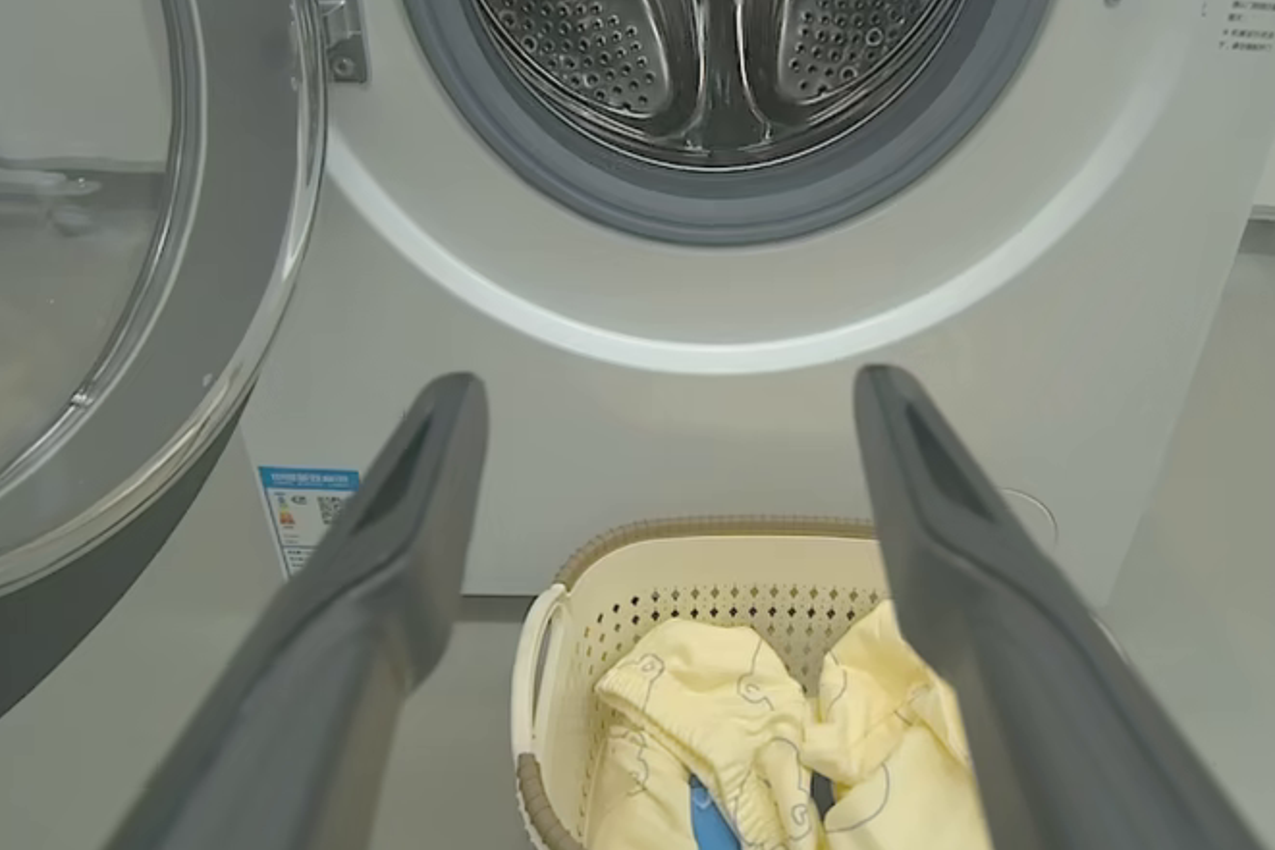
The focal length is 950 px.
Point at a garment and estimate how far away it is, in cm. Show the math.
Location: (706, 698)
Edges: (605, 745), (799, 763)
Apparent size = sqrt((799 - 605)**2 + (763 - 745)**2) = 195 px
True size ~ 10.6 cm
Distance = focal length * true size / apparent size = 950 * 10.6 / 195 = 51.6 cm
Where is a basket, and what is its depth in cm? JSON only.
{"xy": [768, 573], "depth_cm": 56.9}
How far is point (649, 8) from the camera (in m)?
0.524
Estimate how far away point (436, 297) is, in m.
0.542
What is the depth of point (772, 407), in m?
0.573
